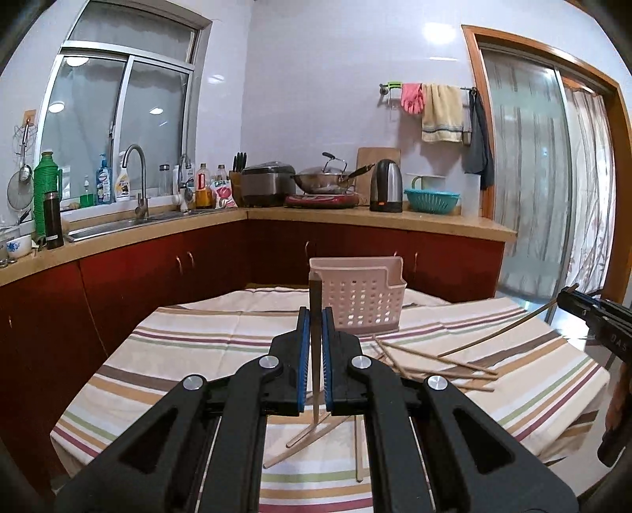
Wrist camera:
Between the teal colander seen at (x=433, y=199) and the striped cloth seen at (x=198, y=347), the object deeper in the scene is the teal colander.
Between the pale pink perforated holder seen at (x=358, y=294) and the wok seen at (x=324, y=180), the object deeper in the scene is the wok.
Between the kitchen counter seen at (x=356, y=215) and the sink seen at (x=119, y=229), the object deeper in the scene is the kitchen counter.
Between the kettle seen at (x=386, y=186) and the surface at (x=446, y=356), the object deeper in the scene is the kettle seen at (x=386, y=186).
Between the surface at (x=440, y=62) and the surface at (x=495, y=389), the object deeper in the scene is the surface at (x=440, y=62).
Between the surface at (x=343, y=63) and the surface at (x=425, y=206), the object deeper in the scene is the surface at (x=343, y=63).
